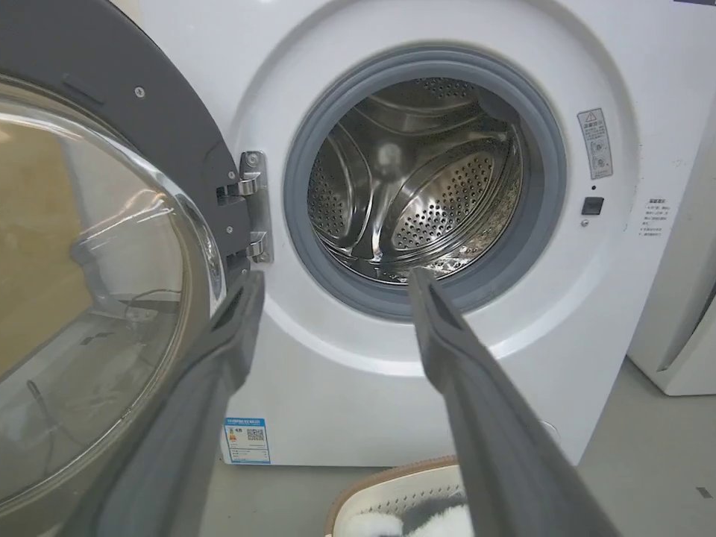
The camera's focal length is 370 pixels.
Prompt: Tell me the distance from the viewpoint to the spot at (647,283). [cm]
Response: approx. 46.9 centimeters

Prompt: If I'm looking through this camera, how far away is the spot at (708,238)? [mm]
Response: approx. 679 millimeters

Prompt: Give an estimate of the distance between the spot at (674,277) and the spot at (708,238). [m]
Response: approx. 0.115 meters

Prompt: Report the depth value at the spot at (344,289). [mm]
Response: approx. 489 millimeters

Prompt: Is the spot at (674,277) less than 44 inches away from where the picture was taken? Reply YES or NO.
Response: YES

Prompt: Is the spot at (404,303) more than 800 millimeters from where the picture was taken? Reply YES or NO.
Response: NO

